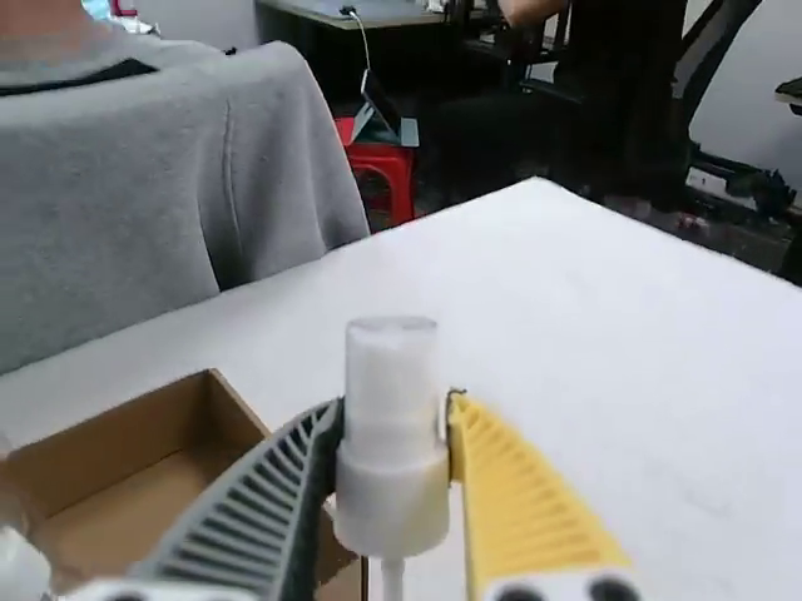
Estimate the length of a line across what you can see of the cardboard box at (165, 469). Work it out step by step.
Physical size ≈ 14.1 cm
Opposite edges: (33, 528), (263, 427)
Size in pixels = √((263 - 33)² + (528 - 427)²) = 251 px
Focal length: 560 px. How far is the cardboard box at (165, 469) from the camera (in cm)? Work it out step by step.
Depth = focal length · physical size / size in pixels = 560 · 14.1 / 251 = 31.5 cm
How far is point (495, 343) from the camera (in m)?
0.461
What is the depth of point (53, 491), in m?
0.315
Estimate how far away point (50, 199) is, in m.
0.362
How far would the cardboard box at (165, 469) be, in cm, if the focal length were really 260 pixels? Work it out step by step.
Depth = focal length · physical size / size in pixels = 260 · 14.1 / 251 = 14.6 cm
